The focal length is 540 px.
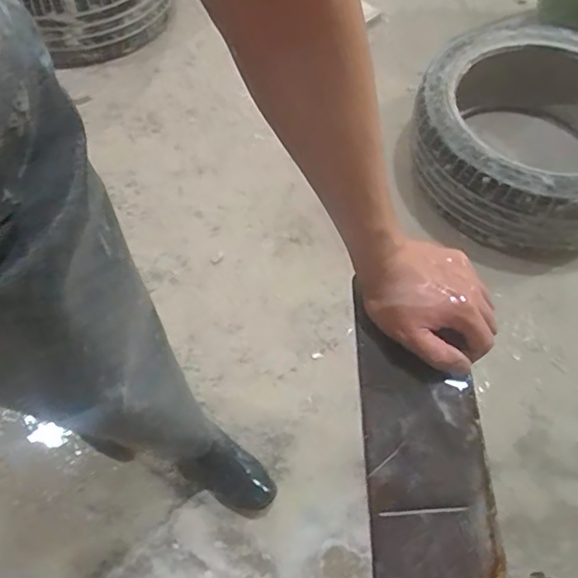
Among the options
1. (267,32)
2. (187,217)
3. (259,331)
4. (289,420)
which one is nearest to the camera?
(267,32)

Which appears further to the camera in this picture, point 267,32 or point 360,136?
point 360,136

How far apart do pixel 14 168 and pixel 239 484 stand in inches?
29.65

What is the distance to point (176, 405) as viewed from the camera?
88.4 cm

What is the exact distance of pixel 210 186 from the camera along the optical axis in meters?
1.55

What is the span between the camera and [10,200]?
1.653 feet

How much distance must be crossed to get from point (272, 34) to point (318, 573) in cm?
97.1

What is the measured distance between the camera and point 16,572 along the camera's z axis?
106.4cm

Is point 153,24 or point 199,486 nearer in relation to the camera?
point 199,486

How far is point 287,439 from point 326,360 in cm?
20.1

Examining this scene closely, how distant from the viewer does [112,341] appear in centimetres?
69.7

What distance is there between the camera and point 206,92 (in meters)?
1.72

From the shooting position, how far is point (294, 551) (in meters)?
1.04

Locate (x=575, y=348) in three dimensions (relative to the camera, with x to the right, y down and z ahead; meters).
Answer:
(0.678, 0.140, 1.228)

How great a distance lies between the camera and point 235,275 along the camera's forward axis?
4.601ft

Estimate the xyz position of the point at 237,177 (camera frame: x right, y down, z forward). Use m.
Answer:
(-0.141, -0.314, 1.563)

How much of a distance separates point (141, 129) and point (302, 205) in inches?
24.26

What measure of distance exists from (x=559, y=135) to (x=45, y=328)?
154.6cm

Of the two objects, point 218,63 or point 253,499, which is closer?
point 253,499

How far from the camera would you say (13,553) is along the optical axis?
1085 mm

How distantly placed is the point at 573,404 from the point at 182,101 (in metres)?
1.40

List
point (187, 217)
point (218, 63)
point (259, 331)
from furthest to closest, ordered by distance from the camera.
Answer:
point (218, 63) > point (187, 217) > point (259, 331)

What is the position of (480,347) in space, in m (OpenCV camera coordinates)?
(0.163, 0.049, 0.446)
